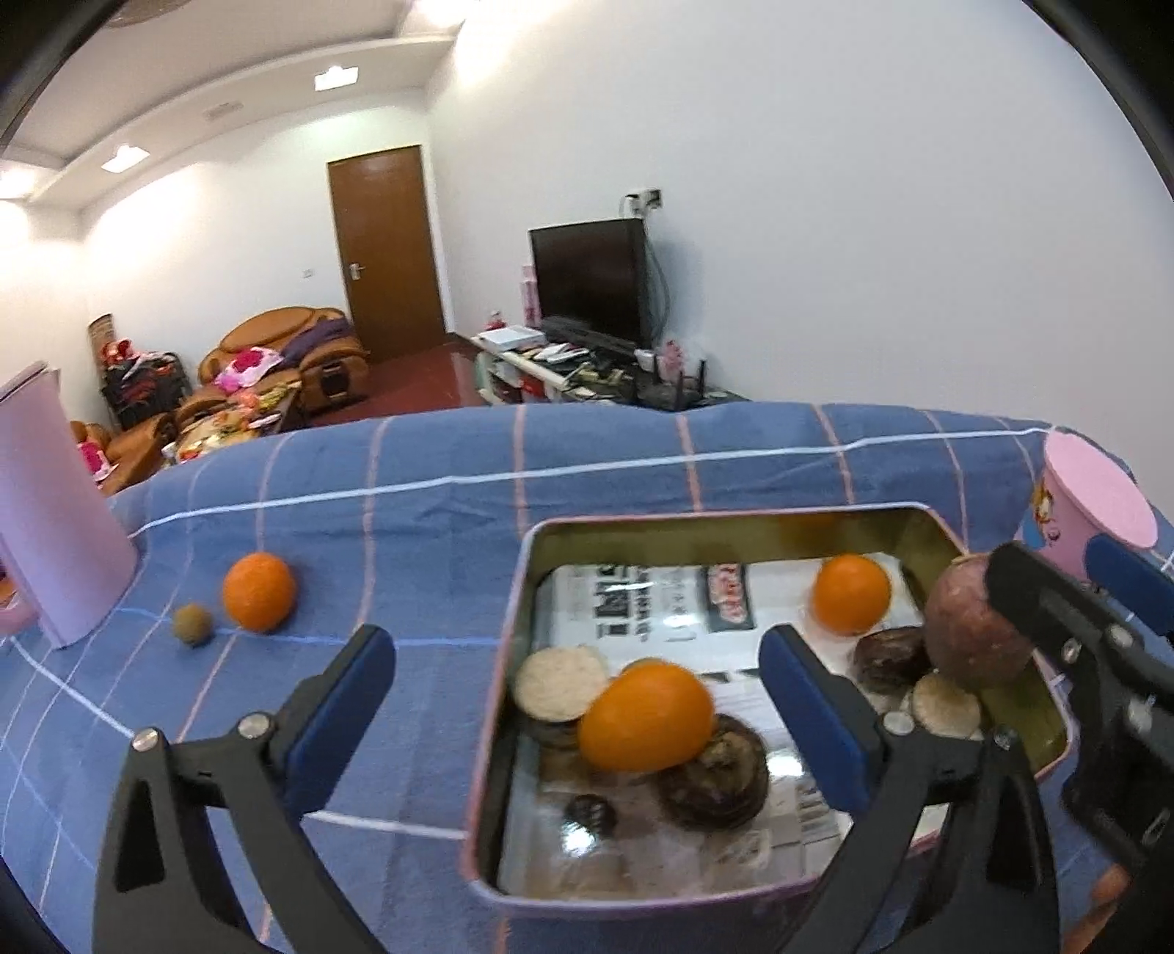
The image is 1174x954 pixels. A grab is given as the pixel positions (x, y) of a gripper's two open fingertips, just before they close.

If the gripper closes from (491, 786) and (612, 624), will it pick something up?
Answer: No

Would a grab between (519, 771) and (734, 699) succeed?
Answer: No

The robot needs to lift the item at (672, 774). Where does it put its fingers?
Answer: [[618, 855], [708, 660]]

